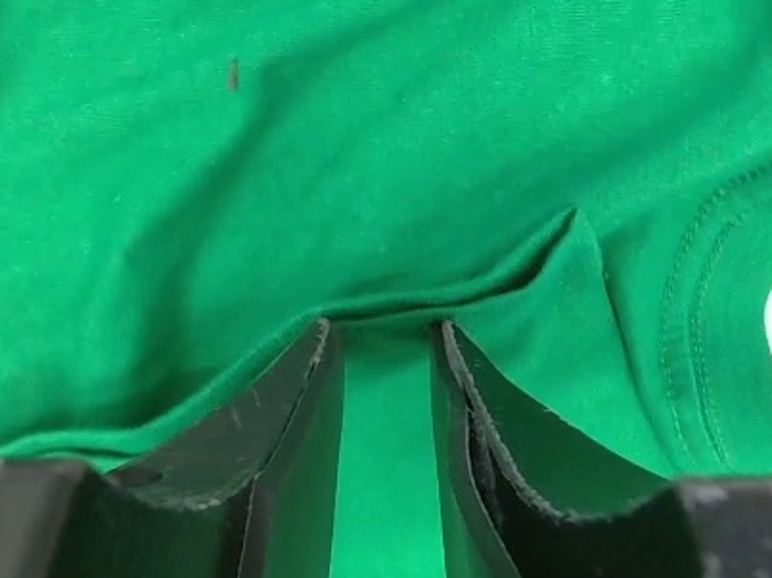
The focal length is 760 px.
required lateral move for the green cloth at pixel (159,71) = left
the green cloth along-axis distance ahead of gripper (centimetres) = 4.6
